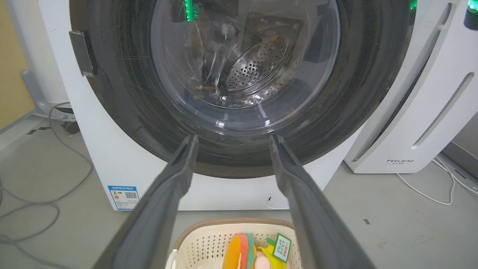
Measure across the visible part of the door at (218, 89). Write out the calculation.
Actual size ≈ 48.1 cm
Opposite edges: (93, 89), (388, 89)
Size in pixels = 388 - 93 = 295 px
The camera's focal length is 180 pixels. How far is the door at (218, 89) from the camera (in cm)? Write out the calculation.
Distance from the camera = focal length · actual size / size in pixels = 180 · 48.1 / 295 = 29.3 cm
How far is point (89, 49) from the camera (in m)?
0.239
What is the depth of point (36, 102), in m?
0.766
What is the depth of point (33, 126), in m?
0.790
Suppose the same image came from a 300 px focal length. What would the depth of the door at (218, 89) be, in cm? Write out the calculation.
Distance from the camera = focal length · actual size / size in pixels = 300 · 48.1 / 295 = 48.9 cm
